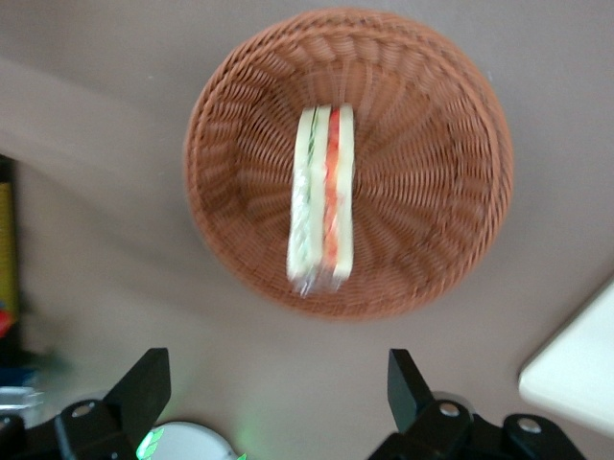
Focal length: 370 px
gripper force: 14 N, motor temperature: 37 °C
Operator: Does the gap between the lens and the basket at x=432, y=230 exceed 0.9 m? (yes/no)
Robot: No.
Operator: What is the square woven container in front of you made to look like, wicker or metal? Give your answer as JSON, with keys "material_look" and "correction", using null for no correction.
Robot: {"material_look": "wicker", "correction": "The woven container is round, not square."}
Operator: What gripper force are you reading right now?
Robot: My gripper force reads 14 N.
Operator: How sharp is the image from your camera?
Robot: Slightly soft and blurry
Operator: Depth of the spot at pixel x=554, y=346 from the viewer in m?
Robot: 0.442 m.
Operator: Is the spot at pixel x=510, y=310 or is the spot at pixel x=525, y=93 the farther one from the camera?
Robot: The spot at pixel x=510, y=310.
Operator: I'm wondering how far the basket at x=432, y=230 is from the spot at pixel x=197, y=149. Report lengths in m.
Robot: 0.248 m.
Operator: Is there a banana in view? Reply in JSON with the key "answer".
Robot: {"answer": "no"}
